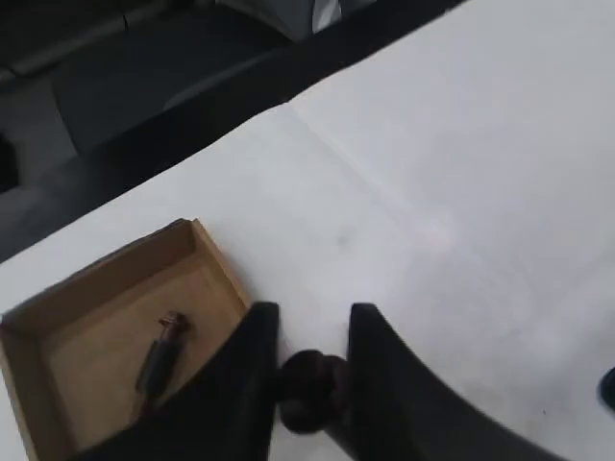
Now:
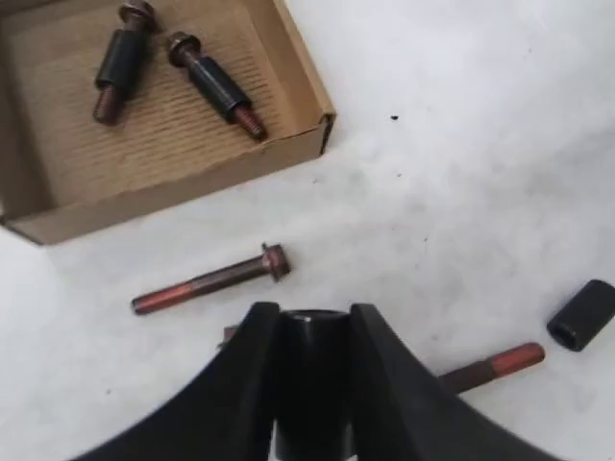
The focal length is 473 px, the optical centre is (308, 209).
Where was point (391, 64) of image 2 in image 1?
[334, 312]
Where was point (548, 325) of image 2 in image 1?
out of view
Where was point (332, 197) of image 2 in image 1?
[308, 444]
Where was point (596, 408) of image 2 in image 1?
out of view
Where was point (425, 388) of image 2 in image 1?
on the gripper
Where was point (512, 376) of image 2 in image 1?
out of view
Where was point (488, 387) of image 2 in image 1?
out of view
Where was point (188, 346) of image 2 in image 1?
out of view
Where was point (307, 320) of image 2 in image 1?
out of view
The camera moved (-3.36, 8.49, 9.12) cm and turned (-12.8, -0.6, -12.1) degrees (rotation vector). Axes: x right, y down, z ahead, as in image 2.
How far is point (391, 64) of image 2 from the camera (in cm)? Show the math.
Same point in image 1: (334, 312)
Lens distortion: small
Corrected for the turn = (334, 312) rotated by (12.8, 0.6, 12.1) degrees = (328, 209)
Parallax in y = 209 - 64 = 145 px
Pixels from centre = 209 - 209 = 0 px
Depth = (focal length * move down - pixels from centre * move ahead) / parallax = (473 * 8.49 - 0 * 9.12) / 145 = (4015.77 - 0) / 145 = 4015.77 / 145 = 27.7 cm
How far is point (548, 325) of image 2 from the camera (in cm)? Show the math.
Same point in image 1: out of view, so can't triangulate
Depth by eye ~ 22.9 cm
